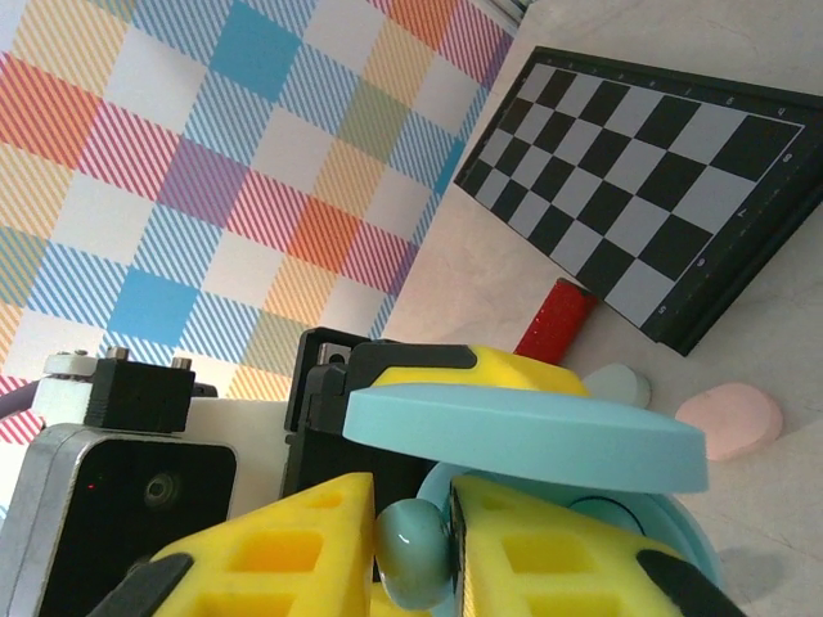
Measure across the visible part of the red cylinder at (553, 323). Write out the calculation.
Physical size ≈ 3.9 cm
Edges: (537, 314), (575, 337)
Size in pixels = √((575 - 537)² + (337 - 314)²) = 44 px
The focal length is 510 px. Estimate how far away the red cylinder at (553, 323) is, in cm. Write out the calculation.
Distance = focal length × physical size / size in pixels = 510 × 3.9 / 44 = 45.2 cm
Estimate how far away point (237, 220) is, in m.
0.668
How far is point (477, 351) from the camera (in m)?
0.119
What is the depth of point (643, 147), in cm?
41.0
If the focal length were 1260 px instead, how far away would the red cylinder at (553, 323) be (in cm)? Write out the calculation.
Distance = focal length × physical size / size in pixels = 1260 × 3.9 / 44 = 111.7 cm
